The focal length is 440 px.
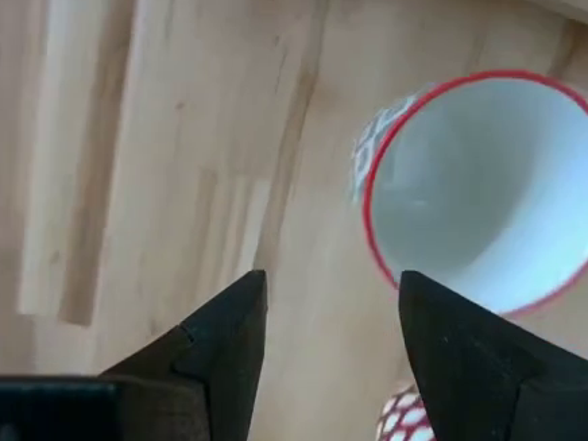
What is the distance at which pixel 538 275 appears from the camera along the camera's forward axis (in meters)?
0.16

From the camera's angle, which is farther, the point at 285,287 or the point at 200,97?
the point at 285,287

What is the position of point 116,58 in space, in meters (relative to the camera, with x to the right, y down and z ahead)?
(-0.092, -0.084, 0.227)

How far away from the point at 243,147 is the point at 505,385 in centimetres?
19.7

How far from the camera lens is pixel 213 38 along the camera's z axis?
22.5 centimetres

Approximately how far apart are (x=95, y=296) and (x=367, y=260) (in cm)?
16.3

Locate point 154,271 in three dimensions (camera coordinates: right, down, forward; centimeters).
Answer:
(-8.2, 3.0, 25.7)

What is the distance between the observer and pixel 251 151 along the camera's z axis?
0.24m

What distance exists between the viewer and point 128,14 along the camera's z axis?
0.726 feet

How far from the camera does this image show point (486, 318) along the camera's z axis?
0.08 metres

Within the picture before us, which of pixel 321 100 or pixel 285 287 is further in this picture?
pixel 285 287

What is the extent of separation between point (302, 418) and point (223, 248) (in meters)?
0.13

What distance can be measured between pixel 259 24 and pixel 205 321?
0.19m

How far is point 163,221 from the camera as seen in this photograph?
249 millimetres

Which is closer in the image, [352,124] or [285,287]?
[352,124]

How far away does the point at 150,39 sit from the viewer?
225 millimetres

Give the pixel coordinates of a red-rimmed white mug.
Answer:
(488,192)

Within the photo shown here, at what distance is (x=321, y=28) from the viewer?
0.736 feet
